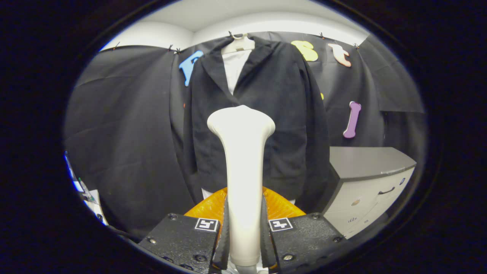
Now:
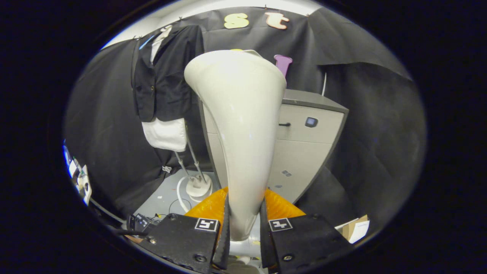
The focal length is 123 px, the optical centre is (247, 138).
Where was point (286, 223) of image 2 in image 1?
on the gripper
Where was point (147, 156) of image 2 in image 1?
[181, 201]
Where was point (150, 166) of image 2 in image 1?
[183, 211]
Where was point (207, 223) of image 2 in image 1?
on the gripper
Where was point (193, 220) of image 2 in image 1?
on the gripper
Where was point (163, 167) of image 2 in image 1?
hidden
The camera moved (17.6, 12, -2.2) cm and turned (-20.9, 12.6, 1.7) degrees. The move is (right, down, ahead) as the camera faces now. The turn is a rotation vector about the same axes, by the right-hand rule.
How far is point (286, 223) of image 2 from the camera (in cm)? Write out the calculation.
Same point in image 1: it moves with the camera, so can't triangulate
Estimated depth ~ 5.8 cm
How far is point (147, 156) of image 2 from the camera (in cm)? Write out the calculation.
Same point in image 1: (181, 201)
Lens distortion: too large to triangulate
Estimated depth ~ 72.9 cm
